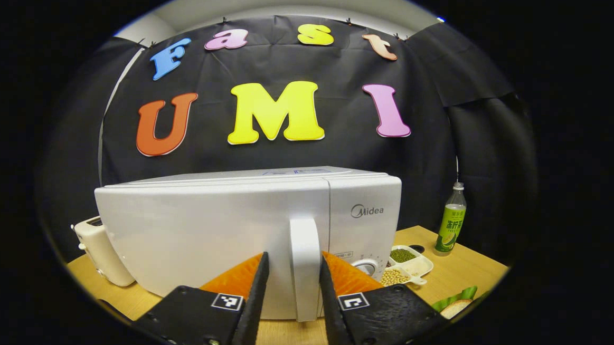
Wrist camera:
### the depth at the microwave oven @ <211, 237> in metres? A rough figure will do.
approx. 0.12 meters

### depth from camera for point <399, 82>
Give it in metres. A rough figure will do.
approx. 0.58 meters

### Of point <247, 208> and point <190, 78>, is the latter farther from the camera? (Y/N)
Y

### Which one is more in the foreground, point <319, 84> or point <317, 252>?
point <317, 252>

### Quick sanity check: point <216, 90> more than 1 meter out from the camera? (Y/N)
N

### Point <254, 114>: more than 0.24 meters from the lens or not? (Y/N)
Y

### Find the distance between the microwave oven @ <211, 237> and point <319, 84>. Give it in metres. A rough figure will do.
approx. 0.69 meters

